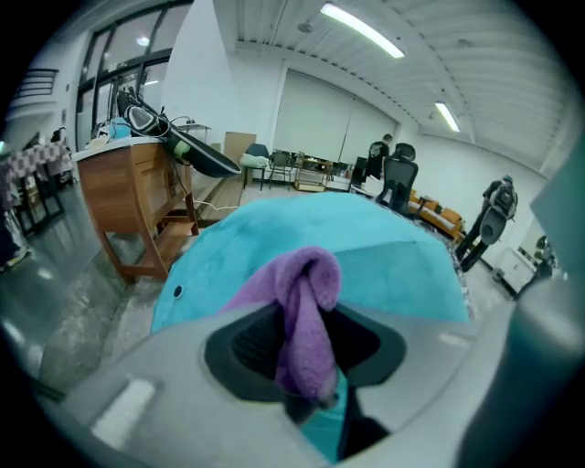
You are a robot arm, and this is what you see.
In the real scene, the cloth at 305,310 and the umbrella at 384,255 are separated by 0.5 feet, point to point.
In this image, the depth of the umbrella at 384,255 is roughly 0.6 feet.
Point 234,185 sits 7.0 feet from the camera.
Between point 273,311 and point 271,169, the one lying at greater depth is point 271,169.
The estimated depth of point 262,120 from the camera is 7.4 feet.
